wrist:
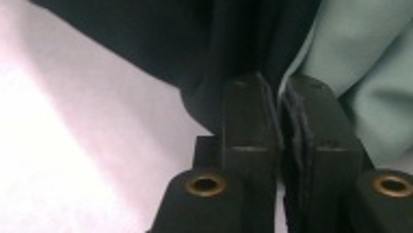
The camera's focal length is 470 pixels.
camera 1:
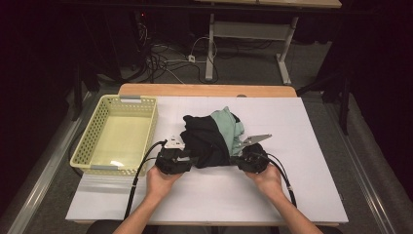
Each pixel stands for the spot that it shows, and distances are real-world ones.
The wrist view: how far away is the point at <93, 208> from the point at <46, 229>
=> 1.4 cm
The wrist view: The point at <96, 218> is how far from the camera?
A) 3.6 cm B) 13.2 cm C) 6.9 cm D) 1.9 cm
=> B) 13.2 cm
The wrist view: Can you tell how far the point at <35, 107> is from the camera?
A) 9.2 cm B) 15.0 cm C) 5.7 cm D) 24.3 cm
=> B) 15.0 cm
